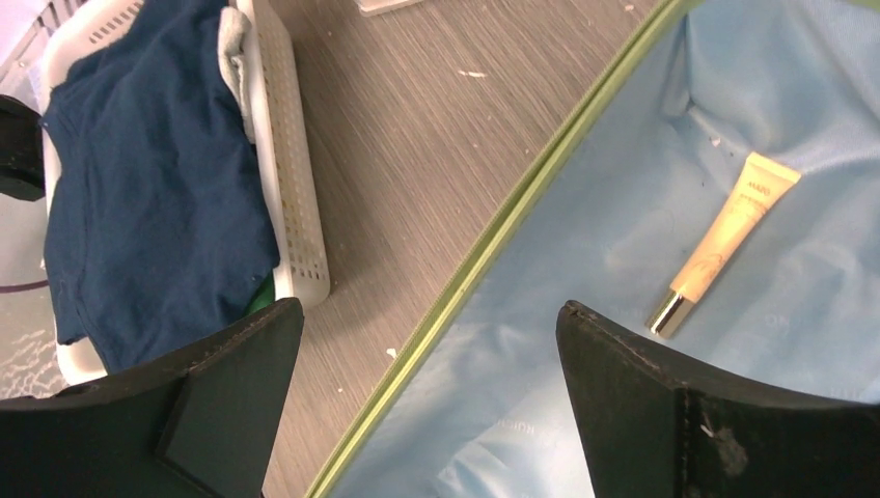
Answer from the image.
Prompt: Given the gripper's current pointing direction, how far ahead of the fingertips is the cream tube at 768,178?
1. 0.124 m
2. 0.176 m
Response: 1. 0.124 m

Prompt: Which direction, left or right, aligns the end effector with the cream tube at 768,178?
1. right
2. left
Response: 1. right

